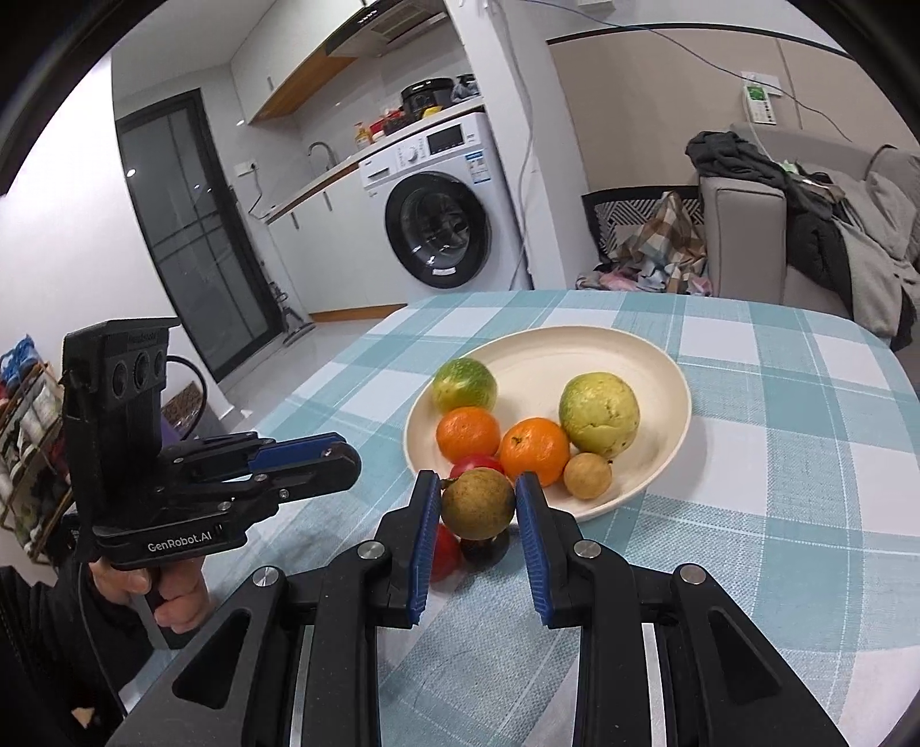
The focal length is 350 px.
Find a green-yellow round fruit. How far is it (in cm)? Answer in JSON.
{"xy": [598, 408], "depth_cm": 18.0}
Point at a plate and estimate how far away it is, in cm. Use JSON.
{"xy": [532, 364], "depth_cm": 30.2}
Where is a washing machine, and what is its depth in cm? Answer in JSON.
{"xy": [436, 188], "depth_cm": 107.6}
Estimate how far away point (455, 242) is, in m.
1.367
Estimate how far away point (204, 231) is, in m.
1.559
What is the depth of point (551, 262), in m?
1.146
